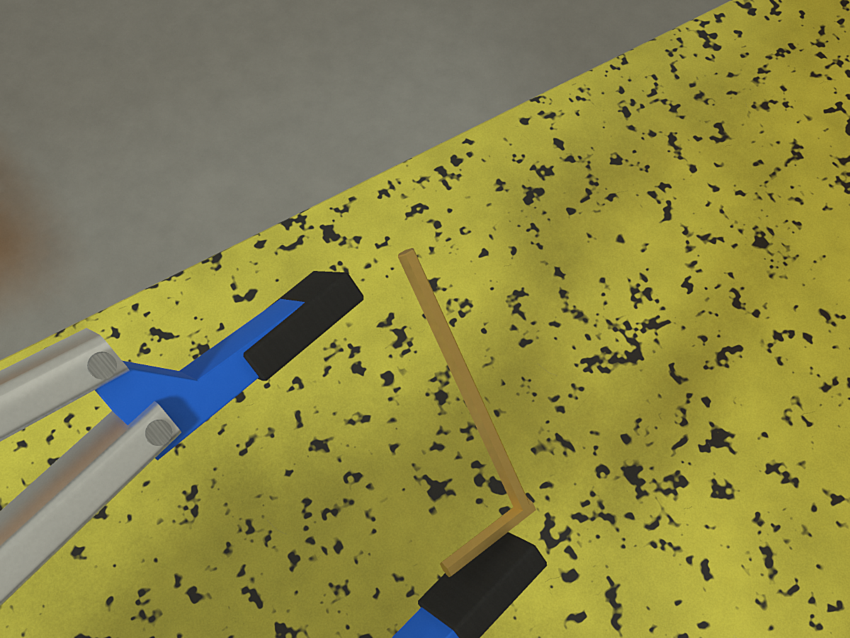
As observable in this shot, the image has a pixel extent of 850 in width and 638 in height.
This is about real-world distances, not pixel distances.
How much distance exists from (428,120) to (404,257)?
1423mm

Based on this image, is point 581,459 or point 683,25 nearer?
point 581,459

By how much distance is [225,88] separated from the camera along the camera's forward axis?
1595 mm

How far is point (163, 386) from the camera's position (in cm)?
15.7

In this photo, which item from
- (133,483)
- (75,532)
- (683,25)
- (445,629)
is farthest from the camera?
(683,25)

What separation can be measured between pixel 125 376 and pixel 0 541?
0.033 m

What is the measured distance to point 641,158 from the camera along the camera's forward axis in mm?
527

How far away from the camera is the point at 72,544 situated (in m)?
0.425

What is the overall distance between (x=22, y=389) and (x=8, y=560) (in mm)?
28

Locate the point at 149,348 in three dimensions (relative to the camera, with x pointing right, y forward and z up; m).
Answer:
(-0.145, 0.471, -0.015)

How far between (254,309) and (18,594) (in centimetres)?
17.7

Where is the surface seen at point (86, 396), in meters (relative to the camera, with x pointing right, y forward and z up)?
(-0.173, 0.459, -0.040)

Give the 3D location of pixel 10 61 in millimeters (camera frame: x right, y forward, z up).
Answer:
(-749, 1619, 466)

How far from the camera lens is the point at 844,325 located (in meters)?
0.480

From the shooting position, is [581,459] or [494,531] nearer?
[494,531]

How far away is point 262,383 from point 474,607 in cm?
29.0

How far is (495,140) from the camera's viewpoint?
53.2 cm

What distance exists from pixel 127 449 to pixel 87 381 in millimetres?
13

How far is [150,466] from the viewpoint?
1.452ft

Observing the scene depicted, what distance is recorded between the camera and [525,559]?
195 millimetres

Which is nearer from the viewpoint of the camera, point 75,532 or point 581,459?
point 75,532

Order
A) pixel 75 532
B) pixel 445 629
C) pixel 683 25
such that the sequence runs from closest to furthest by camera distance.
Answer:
pixel 75 532, pixel 445 629, pixel 683 25

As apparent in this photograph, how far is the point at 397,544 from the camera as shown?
427 mm
